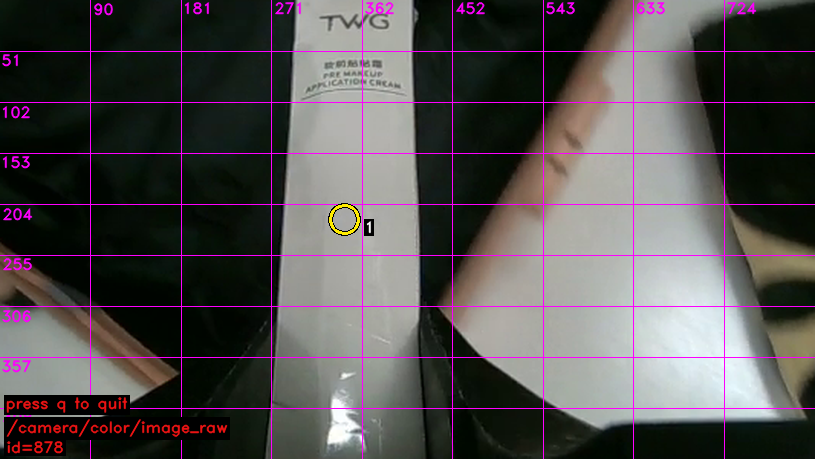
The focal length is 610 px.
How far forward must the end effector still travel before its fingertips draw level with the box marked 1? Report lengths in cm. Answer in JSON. {"result_cm": 1.4}
